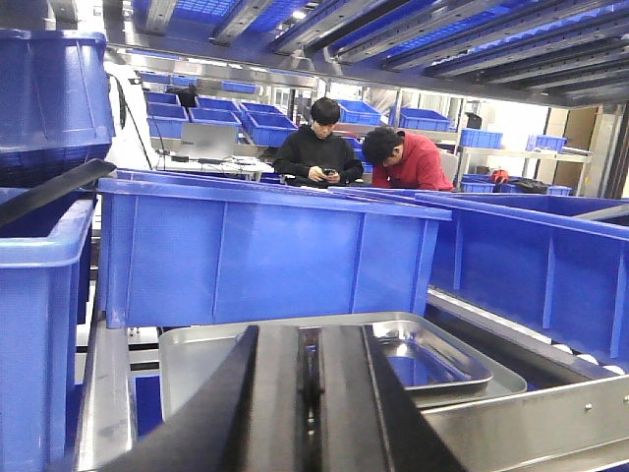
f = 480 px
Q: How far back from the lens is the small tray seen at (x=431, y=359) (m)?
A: 0.561 meters
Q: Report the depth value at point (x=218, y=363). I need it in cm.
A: 53.1 centimeters
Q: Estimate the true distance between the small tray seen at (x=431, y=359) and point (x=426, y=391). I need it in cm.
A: 11.8 centimeters
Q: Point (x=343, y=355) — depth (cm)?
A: 10.1 centimeters
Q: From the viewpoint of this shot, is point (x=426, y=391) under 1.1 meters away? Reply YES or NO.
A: YES
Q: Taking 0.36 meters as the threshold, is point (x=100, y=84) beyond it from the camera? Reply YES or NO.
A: YES
